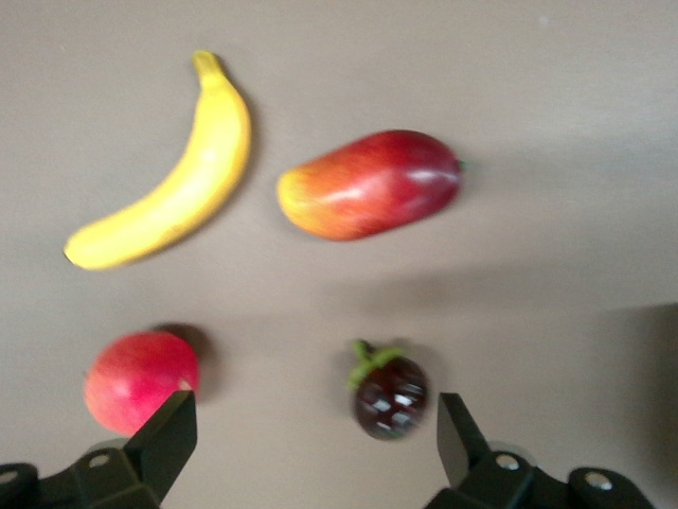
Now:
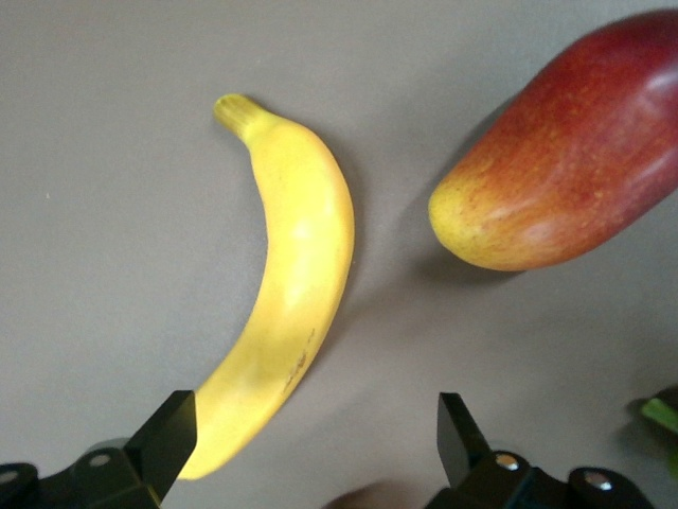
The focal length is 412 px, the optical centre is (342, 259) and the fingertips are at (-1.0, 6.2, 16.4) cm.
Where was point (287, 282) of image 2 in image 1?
[185, 181]
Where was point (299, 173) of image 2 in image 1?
[221, 122]
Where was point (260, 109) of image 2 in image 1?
[218, 70]
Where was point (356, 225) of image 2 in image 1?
[247, 168]
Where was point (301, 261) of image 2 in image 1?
[196, 172]
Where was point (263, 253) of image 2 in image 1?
[180, 156]
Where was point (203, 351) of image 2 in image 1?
[123, 198]
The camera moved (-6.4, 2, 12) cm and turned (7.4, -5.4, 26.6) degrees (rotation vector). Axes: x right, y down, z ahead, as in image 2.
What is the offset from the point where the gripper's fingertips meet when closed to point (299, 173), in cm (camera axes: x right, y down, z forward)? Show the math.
Same point in image 1: (221, 122)
Lens distortion: small
Without the rotation = (221, 122) rotated by (-7.4, 5.4, -26.6) degrees = (229, 236)
Disparity in x = 229 − 299 = -70 px
Pixels from centre = 229 − 342 = -113 px
Depth = (focal length × move right − pixels from centre × move ahead) / disparity = (412 × (-6.4) − (-113) × 12) / (-70) = (-2636.8 − (-1356)) / (-70) = -1280.8 / (-70) = 18.3 cm
Right of the camera = (x − centre x) × depth / focal length = (299 − 342) × 18.3 / 412 = -1.9 cm
Down from the camera = (y − centre y) × depth / focal length = (173 − 259) × 18.3 / 412 = -3.8 cm
From the fingertips = (right, down, depth) − fingertips = (-1.9, -3.8, 18.3) − (-1.0, 6.2, 16.4) = (-0.9, -10.0, 1.9) cm
Between the fingers? no
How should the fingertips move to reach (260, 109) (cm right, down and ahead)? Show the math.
Same point in image 1: (218, 70)
Lens distortion: small
Without the rotation = (218, 70) rotated by (-7.4, 5.4, -26.6) degrees = (208, 194)
Disparity in y = 194 − 109 = 85 px
Pixels from centre = 194 − 259 = -65 px
Depth = (focal length × move down − pixels from centre × move ahead) / disparity = (412 × 2 − (-65) × 12) / 85 = (824 − (-780)) / 85 = 1604 / 85 = 18.9 cm
Right of the camera = (x − centre x) × depth / focal length = (260 − 342) × 18.9 / 412 = -3.8 cm
Down from the camera = (y − centre y) × depth / focal length = (109 − 259) × 18.9 / 412 = -6.9 cm
From the fingertips = (right, down, depth) − fingertips = (-3.8, -6.9, 18.9) − (-1.0, 6.2, 16.4) = (-2.8, -13.1, 2.5) cm
Between the fingers? no
